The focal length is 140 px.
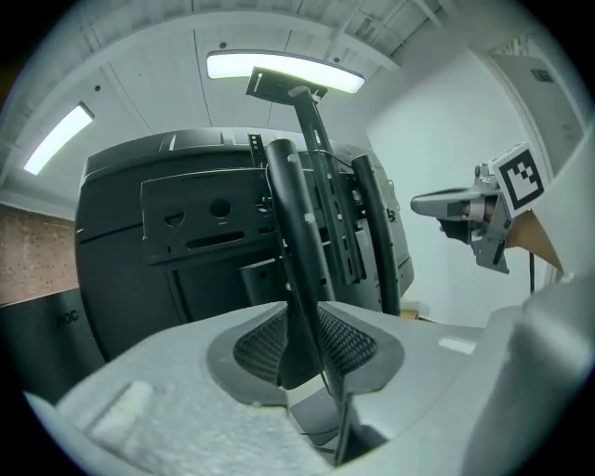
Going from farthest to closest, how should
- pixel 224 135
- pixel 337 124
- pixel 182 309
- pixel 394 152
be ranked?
pixel 337 124 → pixel 394 152 → pixel 224 135 → pixel 182 309

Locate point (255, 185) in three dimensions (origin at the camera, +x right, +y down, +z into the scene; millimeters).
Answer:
(-67, -78, 204)

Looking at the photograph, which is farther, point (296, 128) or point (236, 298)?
point (296, 128)

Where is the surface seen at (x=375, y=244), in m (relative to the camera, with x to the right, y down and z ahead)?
(0.182, 0.020, 0.311)

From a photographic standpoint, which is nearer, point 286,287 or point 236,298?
point 236,298

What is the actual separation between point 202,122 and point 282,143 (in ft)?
6.00

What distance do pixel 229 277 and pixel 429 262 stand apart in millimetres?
1600

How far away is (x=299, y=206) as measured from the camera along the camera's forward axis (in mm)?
184

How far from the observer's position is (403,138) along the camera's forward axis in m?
0.99

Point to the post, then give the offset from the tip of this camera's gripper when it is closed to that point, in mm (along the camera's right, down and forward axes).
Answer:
(295, 224), offset (-13, -69, 76)

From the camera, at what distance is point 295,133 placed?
0.41m

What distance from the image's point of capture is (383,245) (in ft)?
0.97

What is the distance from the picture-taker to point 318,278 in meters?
0.19

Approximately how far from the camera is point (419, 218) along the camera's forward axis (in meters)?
1.08

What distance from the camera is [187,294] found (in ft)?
0.64

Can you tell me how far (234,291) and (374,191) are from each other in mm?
354

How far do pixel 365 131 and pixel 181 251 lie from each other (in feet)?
6.47

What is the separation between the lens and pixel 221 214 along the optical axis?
0.18 m
